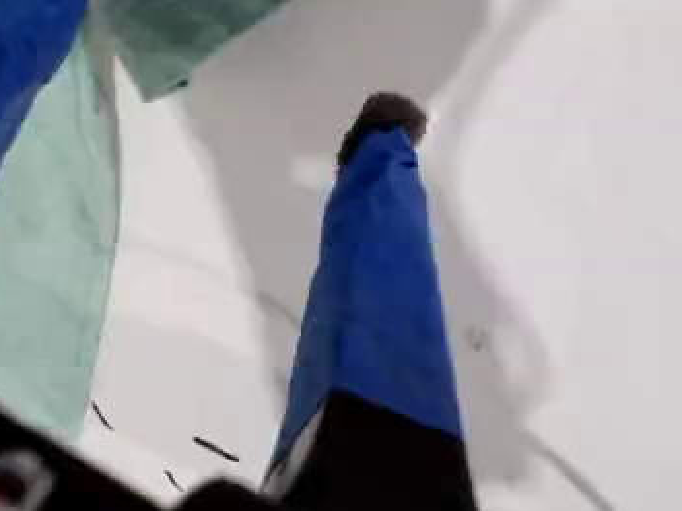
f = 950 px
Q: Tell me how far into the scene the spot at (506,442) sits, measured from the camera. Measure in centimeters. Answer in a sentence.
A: In this image, the depth of the spot at (506,442) is roughly 27.3 centimeters.
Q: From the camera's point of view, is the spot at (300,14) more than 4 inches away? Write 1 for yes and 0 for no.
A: 1
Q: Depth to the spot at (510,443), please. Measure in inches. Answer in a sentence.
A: Relative to the camera, the spot at (510,443) sits at a depth of 10.7 inches.
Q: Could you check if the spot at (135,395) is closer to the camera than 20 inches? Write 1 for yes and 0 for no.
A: 1
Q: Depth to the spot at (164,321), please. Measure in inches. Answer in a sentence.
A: The range from the camera to the spot at (164,321) is 11.4 inches.
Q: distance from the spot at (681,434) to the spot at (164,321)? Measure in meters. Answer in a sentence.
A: The real-world distance between the spot at (681,434) and the spot at (164,321) is approximately 0.149 meters.
